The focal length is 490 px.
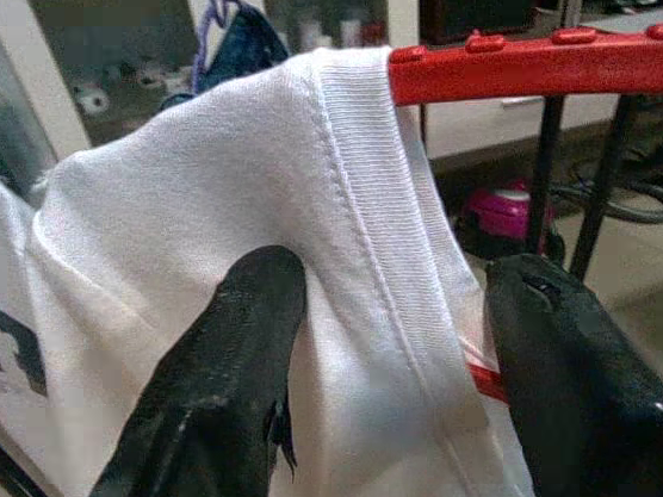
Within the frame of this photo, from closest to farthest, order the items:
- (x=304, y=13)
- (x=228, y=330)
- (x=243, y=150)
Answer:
(x=228, y=330) → (x=243, y=150) → (x=304, y=13)

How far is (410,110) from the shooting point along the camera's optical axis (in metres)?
0.089

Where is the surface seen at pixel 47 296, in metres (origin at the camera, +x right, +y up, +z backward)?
(-0.074, -0.012, -0.128)

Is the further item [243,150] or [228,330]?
[243,150]

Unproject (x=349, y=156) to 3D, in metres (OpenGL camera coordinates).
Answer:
(0.003, 0.016, -0.086)

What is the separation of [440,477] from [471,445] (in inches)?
0.48

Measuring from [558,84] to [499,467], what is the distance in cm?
7.7

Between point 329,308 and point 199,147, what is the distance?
42 millimetres

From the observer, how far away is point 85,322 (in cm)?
12.9

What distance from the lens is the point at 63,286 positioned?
12.3 cm

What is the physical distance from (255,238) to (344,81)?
3.8 cm

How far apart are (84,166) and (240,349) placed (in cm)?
7.6

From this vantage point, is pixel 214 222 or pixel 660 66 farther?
pixel 214 222

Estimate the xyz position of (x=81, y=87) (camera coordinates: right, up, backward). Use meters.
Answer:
(-0.451, 0.290, -0.883)

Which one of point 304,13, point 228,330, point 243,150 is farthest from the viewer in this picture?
point 304,13

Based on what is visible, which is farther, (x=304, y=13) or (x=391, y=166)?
(x=304, y=13)

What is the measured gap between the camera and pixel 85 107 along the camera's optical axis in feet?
2.931

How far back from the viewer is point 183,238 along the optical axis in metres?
0.110

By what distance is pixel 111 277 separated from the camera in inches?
4.79

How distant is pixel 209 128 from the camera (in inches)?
3.87

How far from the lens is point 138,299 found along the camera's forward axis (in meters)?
0.123

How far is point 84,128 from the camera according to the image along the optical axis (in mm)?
893
